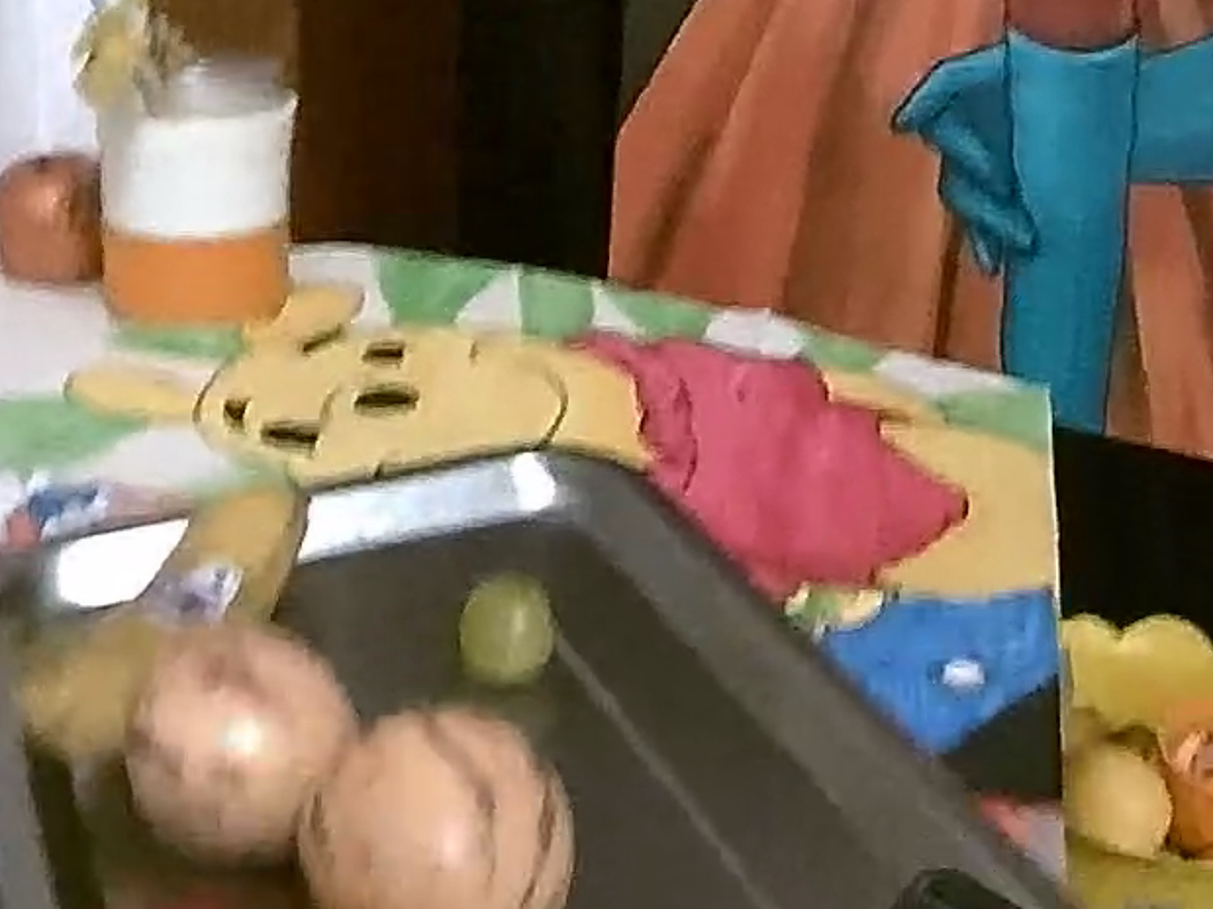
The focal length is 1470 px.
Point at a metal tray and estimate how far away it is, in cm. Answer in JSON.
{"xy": [763, 749], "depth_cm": 33.5}
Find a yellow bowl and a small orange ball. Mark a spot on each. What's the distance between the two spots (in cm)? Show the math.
Yellow bowl: pixel (1210, 902), depth ~ 57.6 cm
Small orange ball: pixel (48, 216), depth ~ 60.9 cm
Difference across the image ~ 59.9 cm
Depth difference = 60.9 - 57.6 = 3.3 cm
Straight-line distance = sqrt(difference across the image**2 + depth difference**2) = sqrt(59.9**2 + 3.3**2) = 60.0 cm
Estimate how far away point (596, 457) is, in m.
0.433
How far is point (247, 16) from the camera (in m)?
0.619
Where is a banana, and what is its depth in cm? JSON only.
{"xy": [243, 549], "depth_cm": 36.9}
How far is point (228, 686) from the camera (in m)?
0.286
